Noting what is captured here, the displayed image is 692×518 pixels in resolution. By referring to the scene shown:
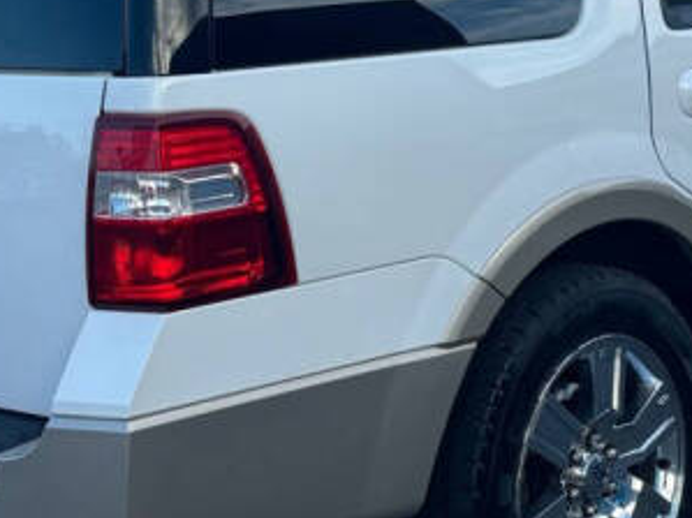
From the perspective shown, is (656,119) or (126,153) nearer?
(126,153)

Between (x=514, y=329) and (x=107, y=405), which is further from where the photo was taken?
(x=514, y=329)

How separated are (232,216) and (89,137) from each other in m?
0.27

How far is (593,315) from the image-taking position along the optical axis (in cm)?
340

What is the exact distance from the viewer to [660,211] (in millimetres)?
3559

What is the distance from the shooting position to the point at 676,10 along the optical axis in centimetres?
368

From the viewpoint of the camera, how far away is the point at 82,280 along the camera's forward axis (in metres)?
2.82

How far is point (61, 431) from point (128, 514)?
17 cm

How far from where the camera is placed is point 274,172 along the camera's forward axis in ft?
9.43

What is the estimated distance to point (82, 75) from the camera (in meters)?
2.84

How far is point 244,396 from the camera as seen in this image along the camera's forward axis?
286 centimetres

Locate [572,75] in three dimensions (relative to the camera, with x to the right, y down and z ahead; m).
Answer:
(0.46, -0.37, 3.40)

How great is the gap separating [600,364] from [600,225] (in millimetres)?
290

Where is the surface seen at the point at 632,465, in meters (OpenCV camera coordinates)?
(0.61, 0.44, 3.61)

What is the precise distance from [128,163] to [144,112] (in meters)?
0.09

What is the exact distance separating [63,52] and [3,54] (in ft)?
0.45

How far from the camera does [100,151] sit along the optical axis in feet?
9.17

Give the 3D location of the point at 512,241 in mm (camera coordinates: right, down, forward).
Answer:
(318, -33, 3211)

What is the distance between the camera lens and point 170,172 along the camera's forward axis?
2782 mm

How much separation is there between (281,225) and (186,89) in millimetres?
284
